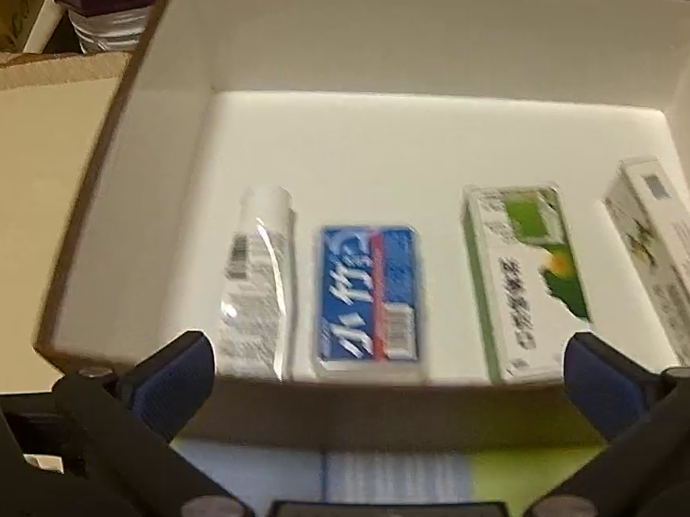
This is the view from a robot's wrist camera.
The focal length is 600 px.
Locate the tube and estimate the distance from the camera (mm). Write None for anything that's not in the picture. column 257, row 284, 310 millimetres
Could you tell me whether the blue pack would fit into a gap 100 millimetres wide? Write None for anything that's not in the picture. Yes
